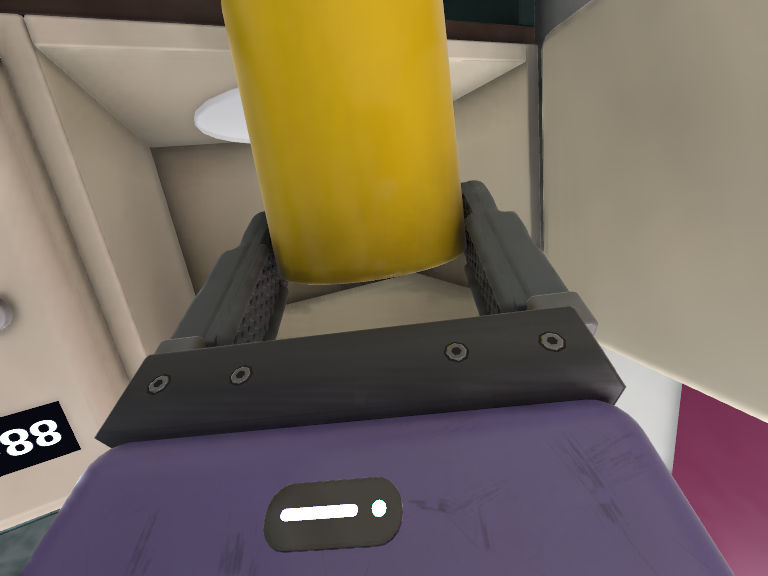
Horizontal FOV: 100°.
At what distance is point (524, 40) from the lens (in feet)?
0.961

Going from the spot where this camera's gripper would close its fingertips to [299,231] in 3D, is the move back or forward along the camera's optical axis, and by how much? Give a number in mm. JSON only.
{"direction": "back", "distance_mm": 46}

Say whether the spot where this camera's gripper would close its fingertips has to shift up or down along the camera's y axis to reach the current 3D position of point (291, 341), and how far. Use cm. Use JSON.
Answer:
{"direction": "down", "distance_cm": 4.1}

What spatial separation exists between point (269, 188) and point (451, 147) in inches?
2.49

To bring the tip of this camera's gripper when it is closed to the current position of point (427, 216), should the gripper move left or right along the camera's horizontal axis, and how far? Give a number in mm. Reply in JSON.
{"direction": "right", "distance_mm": 20}

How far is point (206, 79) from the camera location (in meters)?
0.218

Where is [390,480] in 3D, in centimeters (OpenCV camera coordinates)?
(0.1, 2.8, 4.7)

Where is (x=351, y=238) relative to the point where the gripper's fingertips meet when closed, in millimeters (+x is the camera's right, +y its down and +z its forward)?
(-4, 15, -51)

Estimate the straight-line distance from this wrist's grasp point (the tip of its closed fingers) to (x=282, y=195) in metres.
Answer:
0.053

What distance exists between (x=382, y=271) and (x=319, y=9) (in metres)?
0.072

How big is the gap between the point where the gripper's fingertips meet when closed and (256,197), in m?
0.332

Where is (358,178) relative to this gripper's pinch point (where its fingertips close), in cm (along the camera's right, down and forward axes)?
(-0.1, -0.2, -5.5)

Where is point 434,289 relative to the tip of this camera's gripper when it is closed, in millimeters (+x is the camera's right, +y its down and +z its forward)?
(74, 32, 284)

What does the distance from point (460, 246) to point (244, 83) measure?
3.50 inches

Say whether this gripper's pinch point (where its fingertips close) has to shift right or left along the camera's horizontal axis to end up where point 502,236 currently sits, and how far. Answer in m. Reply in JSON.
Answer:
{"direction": "right", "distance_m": 0.044}

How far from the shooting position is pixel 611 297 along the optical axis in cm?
23.2

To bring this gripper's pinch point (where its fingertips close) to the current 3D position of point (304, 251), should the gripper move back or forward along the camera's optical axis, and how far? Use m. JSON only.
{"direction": "back", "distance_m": 0.045}

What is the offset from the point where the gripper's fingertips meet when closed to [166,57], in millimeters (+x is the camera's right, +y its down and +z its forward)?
(-117, -100, 33)

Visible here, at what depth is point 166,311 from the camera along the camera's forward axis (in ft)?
0.875

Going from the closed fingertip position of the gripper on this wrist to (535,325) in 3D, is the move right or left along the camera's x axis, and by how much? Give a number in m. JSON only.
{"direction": "right", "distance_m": 0.036}
